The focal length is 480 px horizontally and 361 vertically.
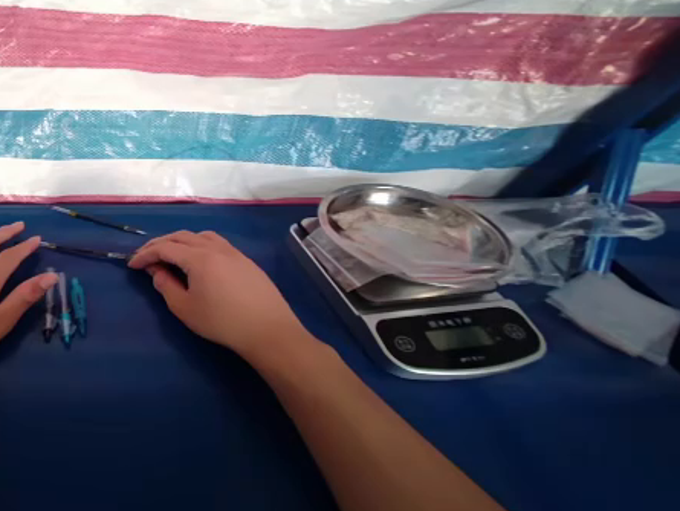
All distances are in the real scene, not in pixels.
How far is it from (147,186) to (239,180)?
101mm

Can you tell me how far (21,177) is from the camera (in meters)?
0.43

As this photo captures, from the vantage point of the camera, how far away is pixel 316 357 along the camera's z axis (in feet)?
1.25

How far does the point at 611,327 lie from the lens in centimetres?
60.8

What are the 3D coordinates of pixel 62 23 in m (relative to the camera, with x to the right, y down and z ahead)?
(-0.193, -0.245, 0.314)

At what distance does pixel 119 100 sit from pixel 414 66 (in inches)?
10.49

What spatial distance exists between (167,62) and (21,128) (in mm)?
169

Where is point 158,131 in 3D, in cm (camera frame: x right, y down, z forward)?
(-15.8, -16.1, 46.5)

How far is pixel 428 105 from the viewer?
1.745ft

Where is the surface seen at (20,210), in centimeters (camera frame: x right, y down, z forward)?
(-30.9, -4.9, 43.9)

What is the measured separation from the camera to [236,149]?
0.52 meters

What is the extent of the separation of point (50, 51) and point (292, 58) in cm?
21.5

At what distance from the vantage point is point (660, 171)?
75.7cm

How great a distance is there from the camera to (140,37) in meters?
0.35

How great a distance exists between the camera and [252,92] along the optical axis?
46.4 centimetres

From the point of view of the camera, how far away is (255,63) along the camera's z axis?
0.42 metres
